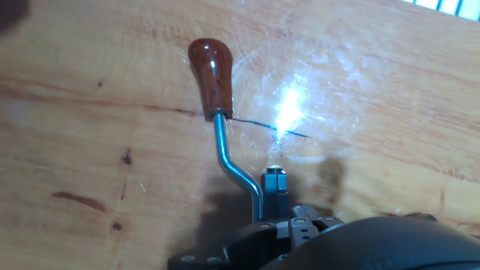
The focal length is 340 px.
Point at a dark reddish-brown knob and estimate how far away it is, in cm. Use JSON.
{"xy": [208, 52], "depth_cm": 32.0}
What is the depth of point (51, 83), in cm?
37.3
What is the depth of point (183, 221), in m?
0.366
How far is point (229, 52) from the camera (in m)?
0.336
